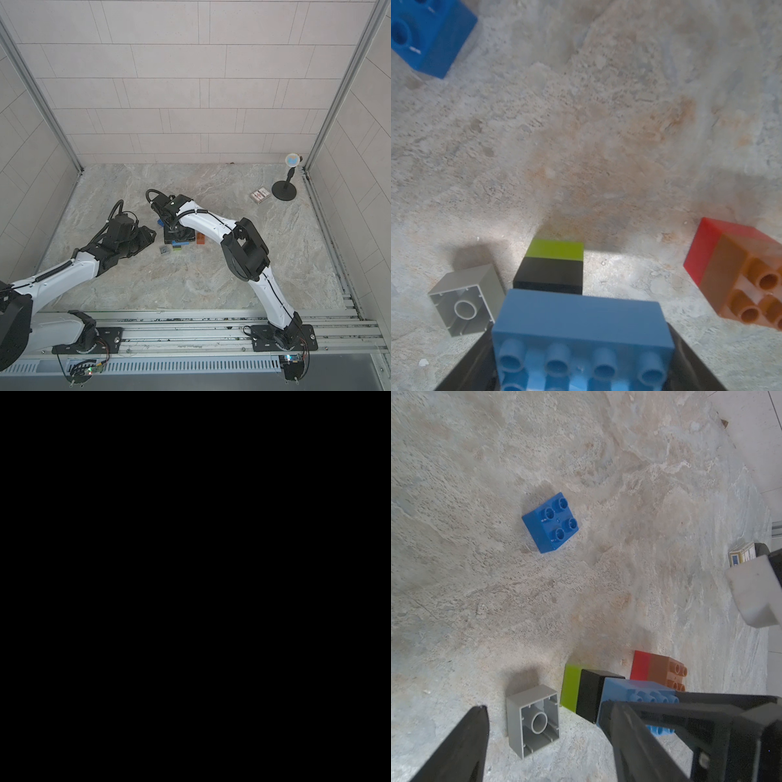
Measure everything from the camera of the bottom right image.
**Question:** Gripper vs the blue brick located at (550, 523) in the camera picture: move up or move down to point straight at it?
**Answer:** Move up in the image.

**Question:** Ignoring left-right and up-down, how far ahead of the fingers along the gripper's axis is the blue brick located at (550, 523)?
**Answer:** Approx. 0.111 meters.

